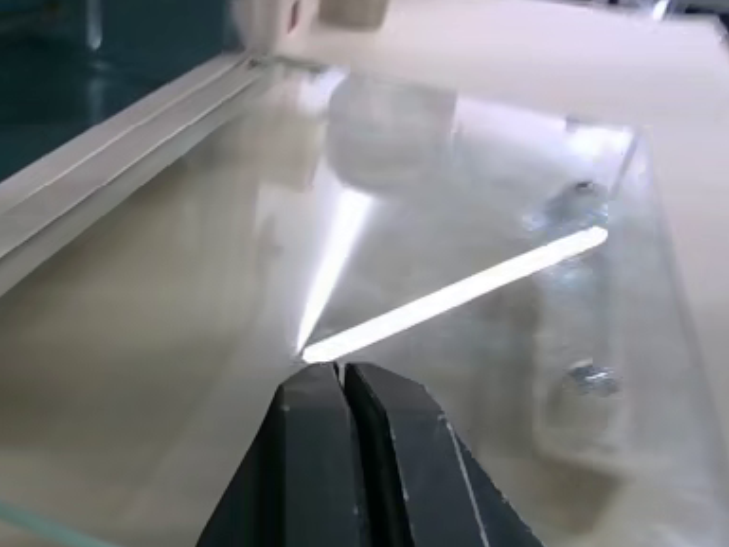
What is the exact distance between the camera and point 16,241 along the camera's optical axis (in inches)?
7.21

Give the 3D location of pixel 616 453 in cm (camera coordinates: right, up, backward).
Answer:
(6.1, -4.4, -18.6)

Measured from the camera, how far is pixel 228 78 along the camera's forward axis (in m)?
0.34

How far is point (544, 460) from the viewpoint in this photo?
0.591ft

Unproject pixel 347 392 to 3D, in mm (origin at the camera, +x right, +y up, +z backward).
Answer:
(-2, -14, -86)

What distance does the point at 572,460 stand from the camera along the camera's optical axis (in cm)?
18.2

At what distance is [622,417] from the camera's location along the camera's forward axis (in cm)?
19.8

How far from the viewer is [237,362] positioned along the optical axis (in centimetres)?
19.9

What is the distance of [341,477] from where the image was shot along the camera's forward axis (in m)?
0.07

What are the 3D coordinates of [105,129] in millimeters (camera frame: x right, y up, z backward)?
(-91, 51, -260)

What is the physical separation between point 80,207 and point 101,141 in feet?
0.16

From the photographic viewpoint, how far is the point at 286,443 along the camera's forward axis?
0.07m

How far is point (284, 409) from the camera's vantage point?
77 mm
